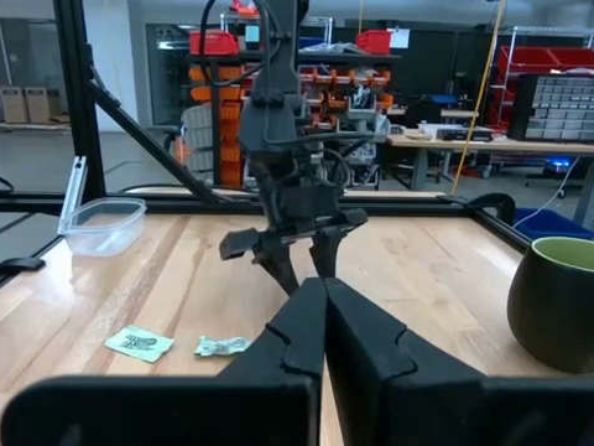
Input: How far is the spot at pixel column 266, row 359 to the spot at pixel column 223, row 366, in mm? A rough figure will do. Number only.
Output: 319
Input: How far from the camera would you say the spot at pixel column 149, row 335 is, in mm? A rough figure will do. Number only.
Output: 393
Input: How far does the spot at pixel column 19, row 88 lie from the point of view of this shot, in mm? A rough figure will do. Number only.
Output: 4626
